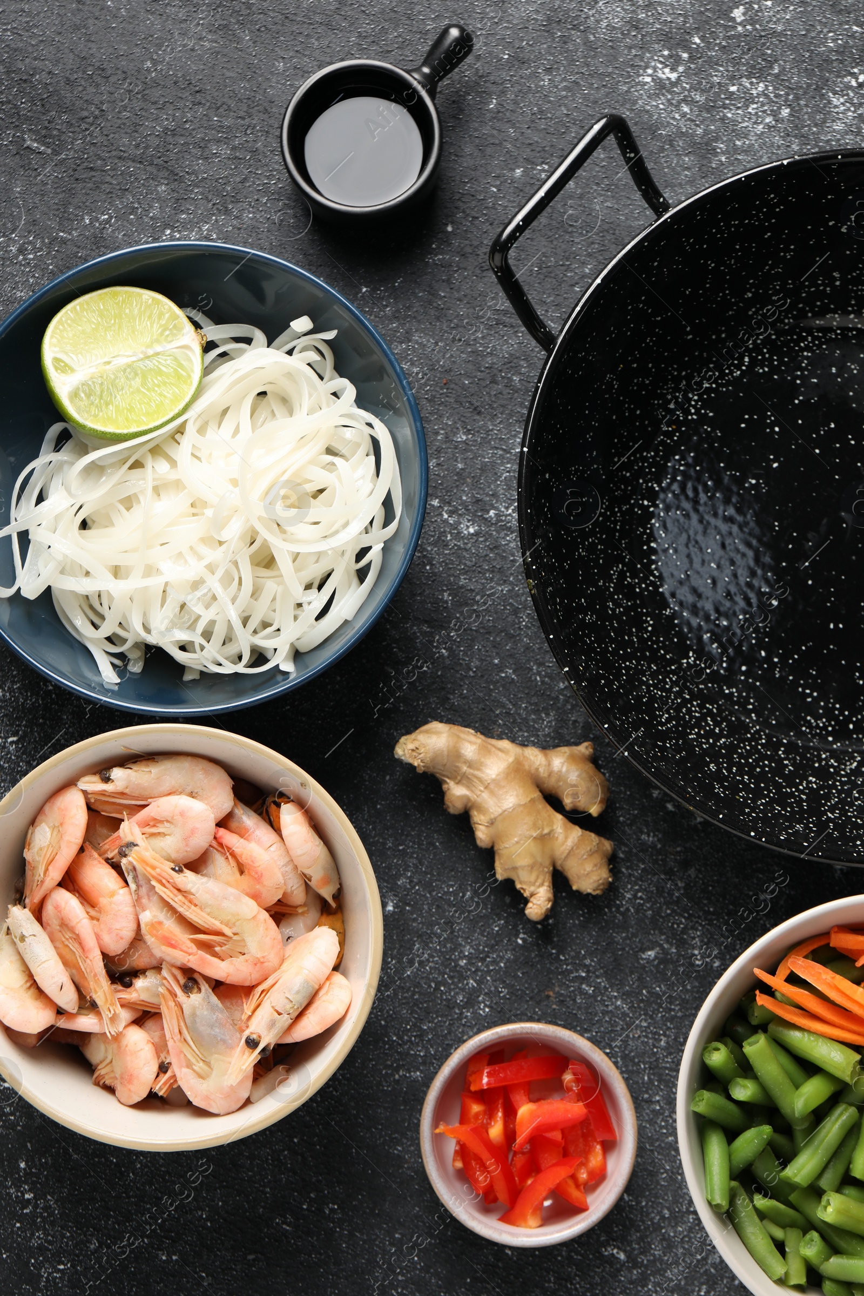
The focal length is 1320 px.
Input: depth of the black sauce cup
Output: 0.486 meters
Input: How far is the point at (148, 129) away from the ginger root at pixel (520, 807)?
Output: 0.290 meters
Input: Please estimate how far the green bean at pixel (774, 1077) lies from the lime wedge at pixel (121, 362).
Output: 0.319 meters
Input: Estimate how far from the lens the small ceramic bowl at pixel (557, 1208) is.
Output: 0.454 meters
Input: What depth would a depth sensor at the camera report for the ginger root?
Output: 0.465 meters
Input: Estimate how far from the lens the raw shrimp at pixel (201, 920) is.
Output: 0.423 meters
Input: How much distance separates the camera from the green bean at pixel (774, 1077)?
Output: 0.429 meters
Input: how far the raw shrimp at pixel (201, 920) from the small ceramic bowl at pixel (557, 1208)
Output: 0.160 meters
